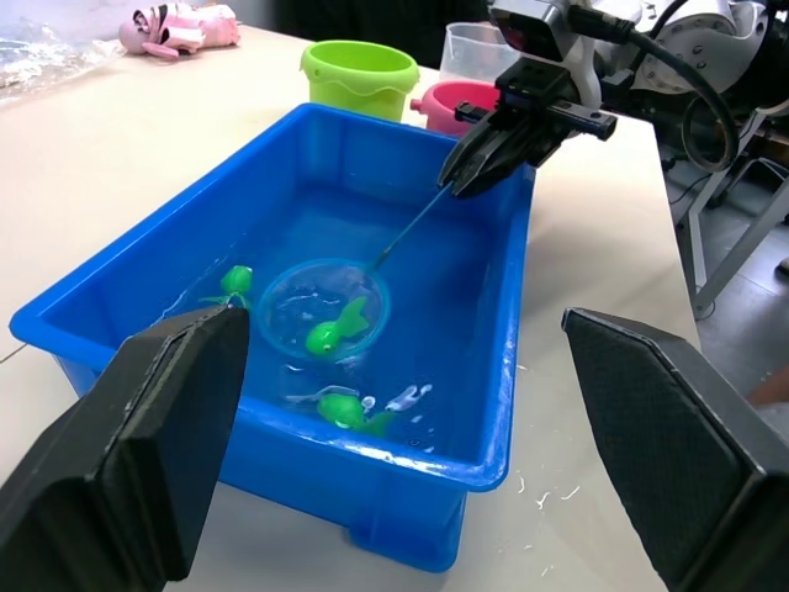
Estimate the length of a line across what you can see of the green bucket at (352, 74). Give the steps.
True size ≈ 10.4 cm
Opposite edges: (301, 62), (412, 89)
Size in pixels = √((412 - 301)² + (89 - 62)²) = 114 px
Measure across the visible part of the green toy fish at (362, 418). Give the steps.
True size ≈ 3.2 cm
Opposite edges: (321, 399), (385, 429)
Size in pixels = √((385 - 321)² + (429 - 399)²) = 71 px
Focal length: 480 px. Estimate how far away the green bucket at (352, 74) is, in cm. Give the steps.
Depth = focal length · true size / size in pixels = 480 · 10.4 / 114 = 43.8 cm
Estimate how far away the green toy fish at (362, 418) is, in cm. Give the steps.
Depth = focal length · true size / size in pixels = 480 · 3.2 / 71 = 21.6 cm
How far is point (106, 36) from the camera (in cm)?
68.5
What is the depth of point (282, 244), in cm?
32.6
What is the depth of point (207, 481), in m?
0.075
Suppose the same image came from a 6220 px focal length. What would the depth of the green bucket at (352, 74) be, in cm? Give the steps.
Depth = focal length · true size / size in pixels = 6220 · 10.4 / 114 = 567.4 cm
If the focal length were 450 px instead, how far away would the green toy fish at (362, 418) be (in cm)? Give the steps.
Depth = focal length · true size / size in pixels = 450 · 3.2 / 71 = 20.3 cm
